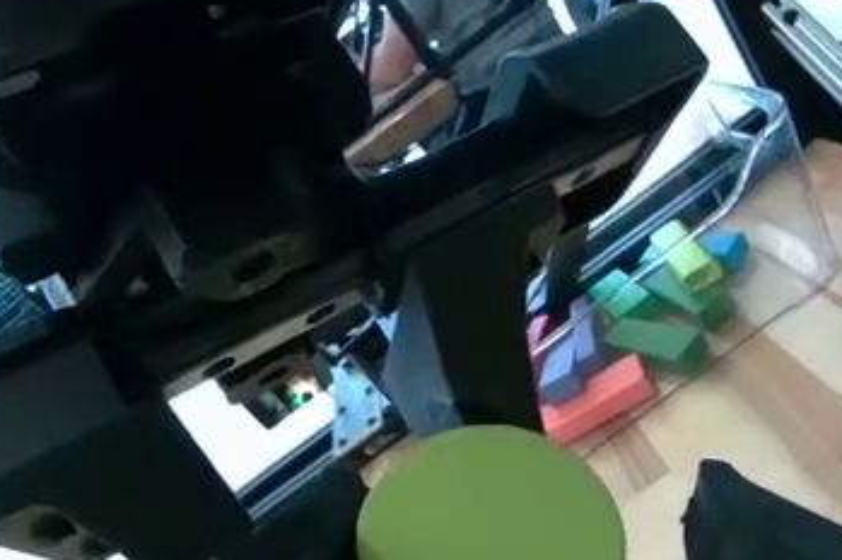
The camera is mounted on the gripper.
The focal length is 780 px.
- Asked to hand over the left-hand one of the two as seen in the picture, which would you give, the green cylinder seen at (488, 522) or the green block seen at (667, 341)?
= the green cylinder
- If the camera pans right, does the green block seen at (667, 341) leave the frame earlier or later than whatever is at the centre right now?
= later
- Under the rule 'ignore the green cylinder seen at (488, 522) unless it is the nearer of it and the red block seen at (623, 389) to the lens', is the green cylinder seen at (488, 522) ignored?
= no
- In a coordinate system for this image where y increases upward, would the green block seen at (667, 341) get a higher y value than the green cylinder seen at (488, 522)?
= yes
- Scanning the photo from top to bottom, do you reach the green block seen at (667, 341) before the green cylinder seen at (488, 522)?
= yes
- Advising a photographer using on-camera flash on two matching objects: which risks being underexposed, the green cylinder seen at (488, 522) or the red block seen at (623, 389)?
= the red block
